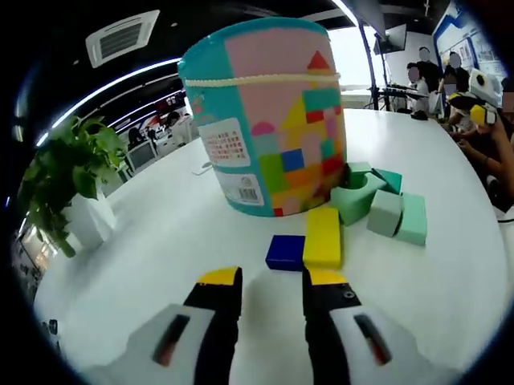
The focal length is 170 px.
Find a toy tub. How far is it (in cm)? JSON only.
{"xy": [269, 119], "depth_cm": 13.1}
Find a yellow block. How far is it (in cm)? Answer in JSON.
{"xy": [322, 236], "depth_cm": 13.6}
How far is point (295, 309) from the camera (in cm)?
10.3
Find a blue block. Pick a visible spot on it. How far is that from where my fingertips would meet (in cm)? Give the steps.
Where the fingertips would meet: pixel (265, 259), depth ≈ 12.4 cm
Blue block: pixel (284, 253), depth ≈ 13.3 cm
Forward = object depth - fingertip depth = 13.3 - 12.4 = 0.9 cm
Right of the fingertips ≈ 1.6 cm
Down from the fingertips ≈ -0.3 cm
Straight-line distance = √(forward² + right² + down²) = √(0.9² + 1.6² + (-0.3)²) = 1.9 cm
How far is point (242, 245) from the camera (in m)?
0.169
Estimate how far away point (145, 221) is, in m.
0.261
